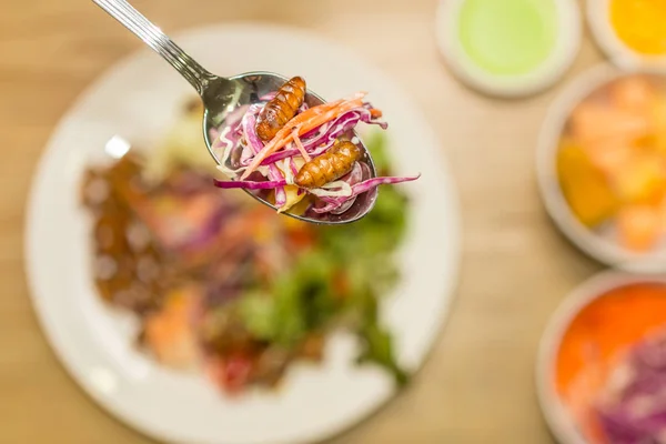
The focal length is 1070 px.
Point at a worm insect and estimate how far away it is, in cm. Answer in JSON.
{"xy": [329, 165], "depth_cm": 37.5}
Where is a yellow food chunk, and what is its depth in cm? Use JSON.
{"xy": [584, 187], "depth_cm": 55.6}
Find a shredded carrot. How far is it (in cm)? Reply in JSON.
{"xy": [304, 127], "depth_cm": 38.8}
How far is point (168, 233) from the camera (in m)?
0.579
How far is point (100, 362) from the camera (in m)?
0.546
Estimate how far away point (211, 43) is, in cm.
55.5
